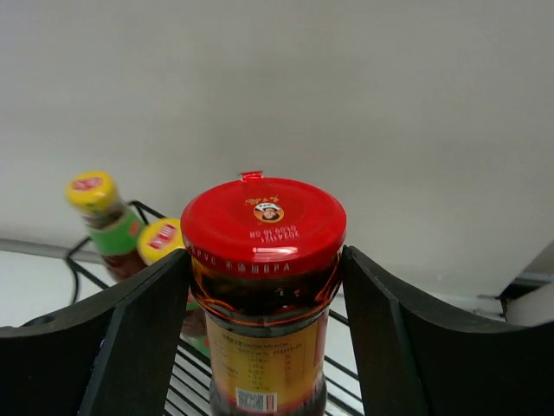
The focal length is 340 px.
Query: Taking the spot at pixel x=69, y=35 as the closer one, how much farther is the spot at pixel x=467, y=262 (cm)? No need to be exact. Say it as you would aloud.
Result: Seventeen centimetres.
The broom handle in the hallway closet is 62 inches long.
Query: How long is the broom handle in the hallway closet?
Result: 62 inches
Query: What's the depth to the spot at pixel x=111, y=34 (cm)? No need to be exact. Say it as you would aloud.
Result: Thirty centimetres.
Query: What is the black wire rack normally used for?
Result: It is used for holding and organizing items such as bottles and jars.
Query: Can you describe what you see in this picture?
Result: Two black gripper fingers are around a red-lidded jar with a yellow label, with yellow-capped bottles and a black wire rack behind it against a pale wall.
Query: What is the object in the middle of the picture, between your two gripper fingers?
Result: a glass jar with a red lid
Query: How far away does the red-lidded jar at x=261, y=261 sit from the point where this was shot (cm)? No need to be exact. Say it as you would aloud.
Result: Eleven centimetres.
